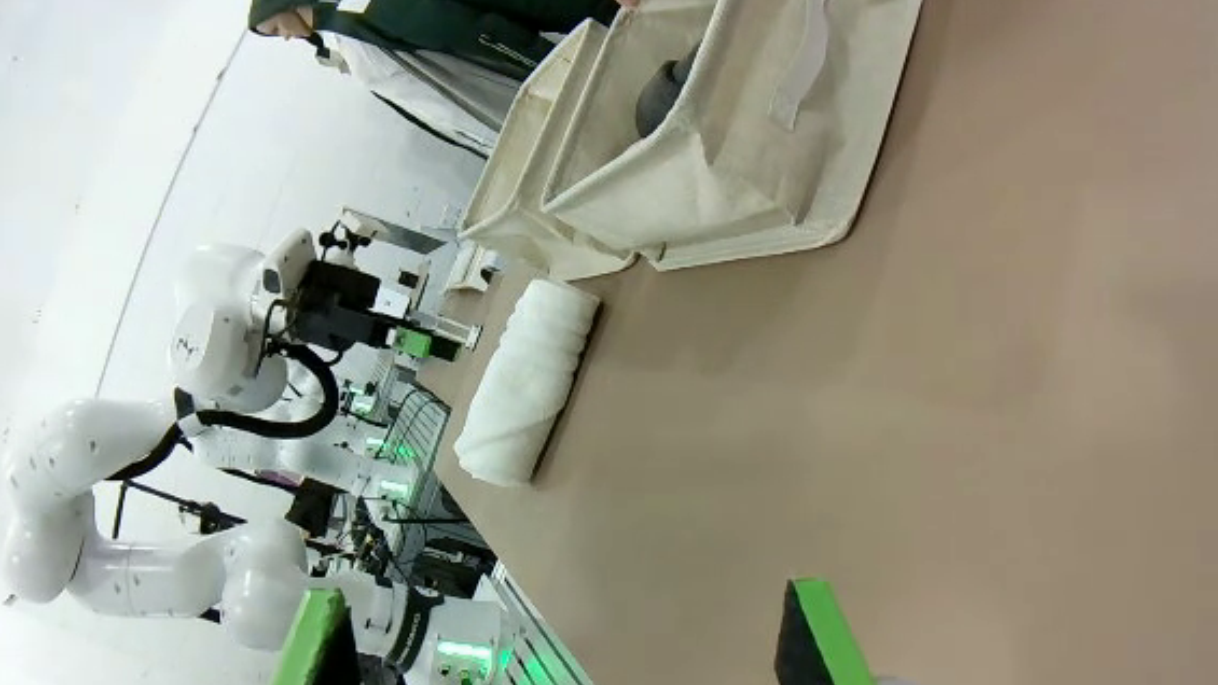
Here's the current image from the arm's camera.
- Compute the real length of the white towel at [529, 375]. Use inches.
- 8.2 inches
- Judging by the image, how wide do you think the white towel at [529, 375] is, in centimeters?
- 8.2 centimeters
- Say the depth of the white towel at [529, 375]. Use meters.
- 0.748 meters
